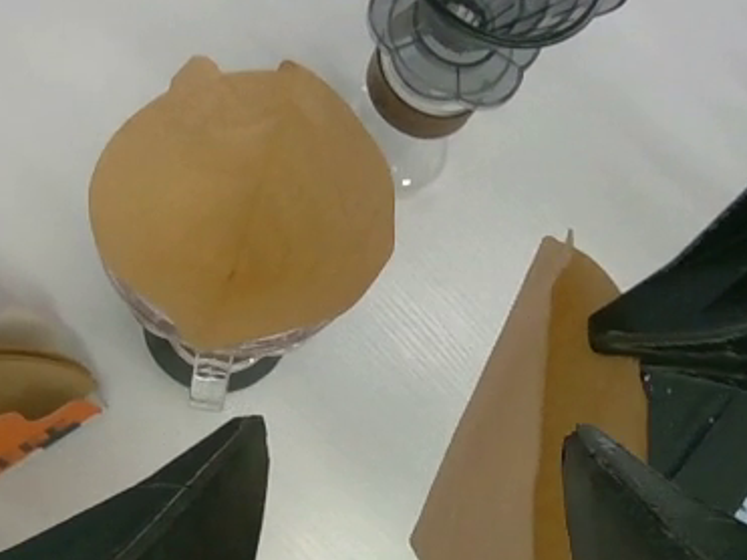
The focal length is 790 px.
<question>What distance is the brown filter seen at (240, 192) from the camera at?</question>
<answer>Close to 0.307 metres.</answer>
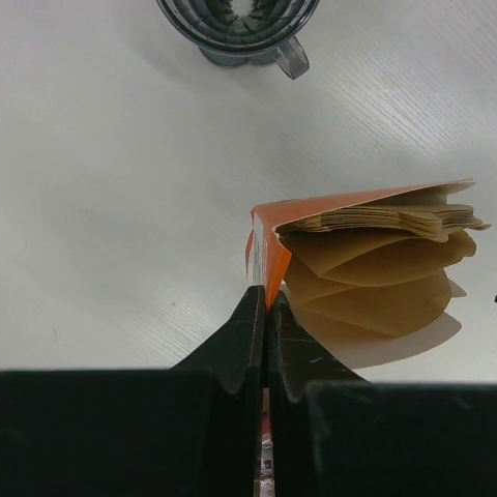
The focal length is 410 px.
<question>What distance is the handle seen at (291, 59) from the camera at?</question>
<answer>Close to 0.253 metres.</answer>
